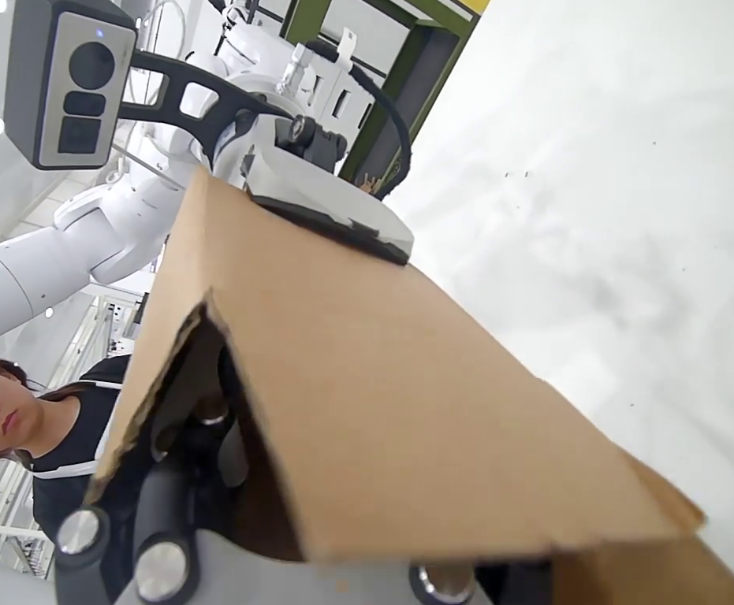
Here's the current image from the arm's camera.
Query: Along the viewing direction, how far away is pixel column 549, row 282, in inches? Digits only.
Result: 11.2
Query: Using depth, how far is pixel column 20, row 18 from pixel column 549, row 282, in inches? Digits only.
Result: 12.5
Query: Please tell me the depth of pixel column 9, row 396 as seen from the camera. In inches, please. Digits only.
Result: 21.7
